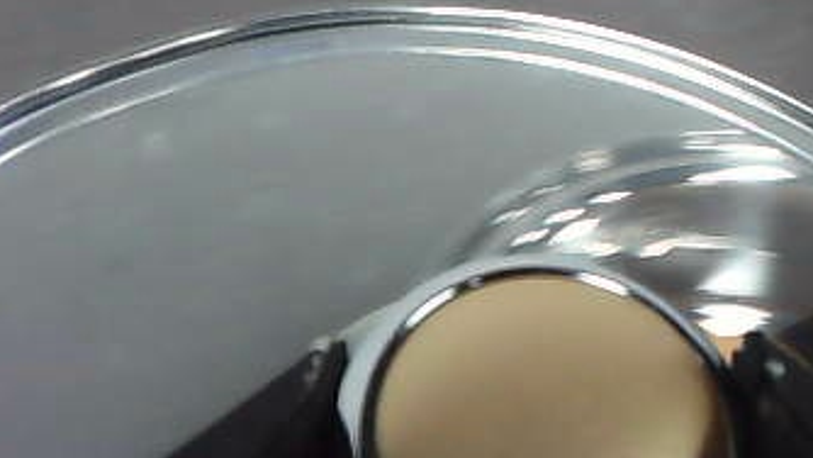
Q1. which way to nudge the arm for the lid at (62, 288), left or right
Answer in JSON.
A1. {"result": "left"}

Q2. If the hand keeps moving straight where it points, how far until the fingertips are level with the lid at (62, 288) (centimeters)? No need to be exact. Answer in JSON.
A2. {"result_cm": 4}

